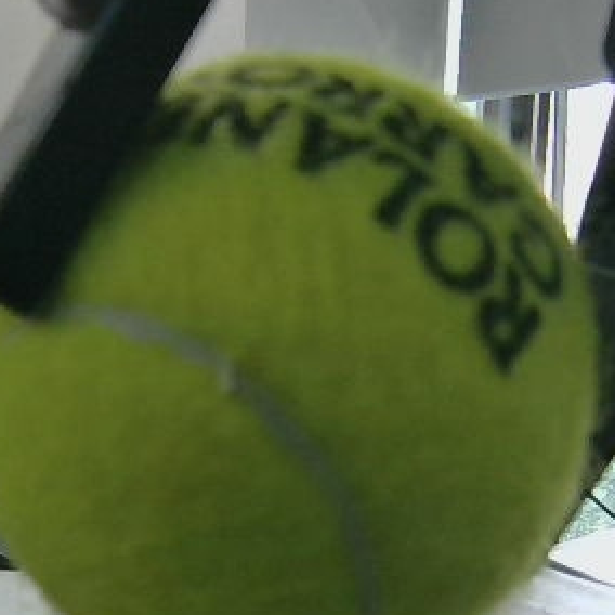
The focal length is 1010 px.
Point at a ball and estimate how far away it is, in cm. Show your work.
Location: (282, 442)
Endpoints: (96, 219), (521, 581)
Size in pixels = √((521 - 96)² + (581 - 219)²) = 558 px
True size ≈ 8.9 cm
Distance from the camera = focal length · true size / size in pixels = 1010 · 8.9 / 558 = 16.1 cm
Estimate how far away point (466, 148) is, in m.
0.15
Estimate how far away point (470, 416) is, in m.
0.15
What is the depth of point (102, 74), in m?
0.14
